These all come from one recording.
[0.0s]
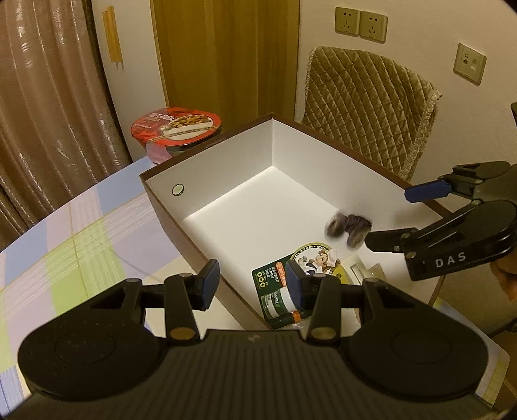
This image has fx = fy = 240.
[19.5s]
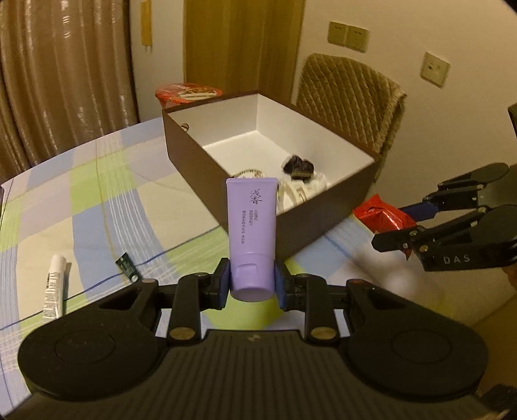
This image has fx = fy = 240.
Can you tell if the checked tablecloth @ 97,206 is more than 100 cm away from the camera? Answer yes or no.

no

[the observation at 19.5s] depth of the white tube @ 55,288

The camera is 24 cm from the white tube @ 55,288.

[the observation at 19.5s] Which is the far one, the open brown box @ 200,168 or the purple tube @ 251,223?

The open brown box is the farther one.

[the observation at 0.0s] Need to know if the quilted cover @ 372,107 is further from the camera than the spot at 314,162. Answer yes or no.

yes

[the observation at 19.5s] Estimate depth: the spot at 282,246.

That's 30 cm.

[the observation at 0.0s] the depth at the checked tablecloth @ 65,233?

The checked tablecloth @ 65,233 sits about 36 cm away.

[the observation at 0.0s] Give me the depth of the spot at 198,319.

About 27 cm from the camera.

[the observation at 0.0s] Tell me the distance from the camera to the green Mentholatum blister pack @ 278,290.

I'd estimate 26 cm.

